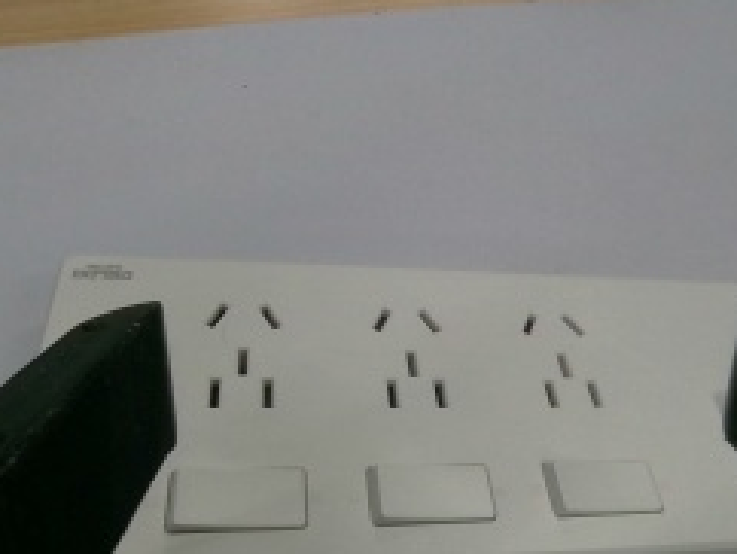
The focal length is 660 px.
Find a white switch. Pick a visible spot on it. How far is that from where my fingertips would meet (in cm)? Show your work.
Where the fingertips would meet: at (441, 330), depth ≈ 11.2 cm
White switch: at (236, 500), depth ≈ 14.1 cm
Ahead = object depth − fingertip depth = 14.1 − 11.2 = 2.9 cm
Right of the fingertips ≈ -4.1 cm
Down from the fingertips ≈ 3.8 cm
Straight-line distance = √(ahead² + right² + down²) = √(2.9² + (-4.1)² + 3.8²) = 6.3 cm
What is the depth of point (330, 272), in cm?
18.8
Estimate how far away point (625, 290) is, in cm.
20.6
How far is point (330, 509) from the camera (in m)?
0.145
